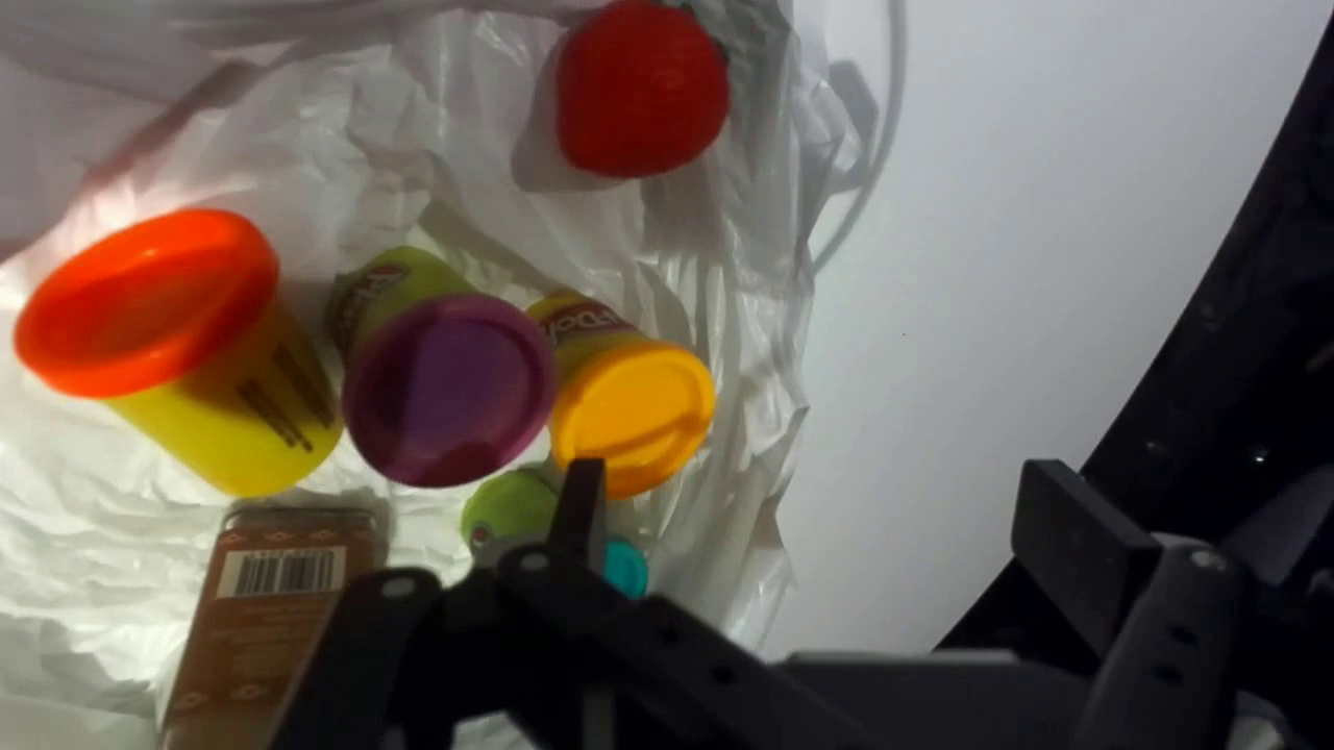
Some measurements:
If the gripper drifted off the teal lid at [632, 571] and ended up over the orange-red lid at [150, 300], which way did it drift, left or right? Left.
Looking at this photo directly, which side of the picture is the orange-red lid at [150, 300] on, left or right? Left.
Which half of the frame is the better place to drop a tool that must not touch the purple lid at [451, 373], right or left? Right.
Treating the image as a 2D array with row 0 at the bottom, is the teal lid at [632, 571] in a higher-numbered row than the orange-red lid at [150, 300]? No.
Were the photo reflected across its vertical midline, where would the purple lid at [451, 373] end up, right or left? Right.
